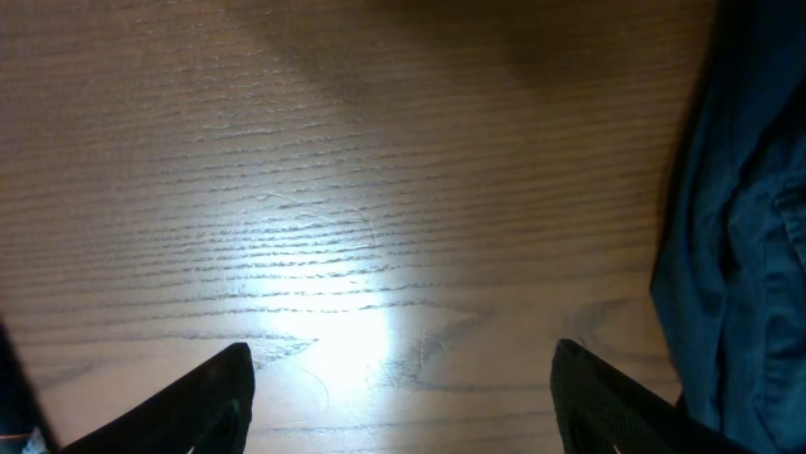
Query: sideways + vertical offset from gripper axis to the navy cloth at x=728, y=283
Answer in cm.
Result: 15.1 centimetres right, then 3.1 centimetres down
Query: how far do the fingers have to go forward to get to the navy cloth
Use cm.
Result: 8.8 centimetres
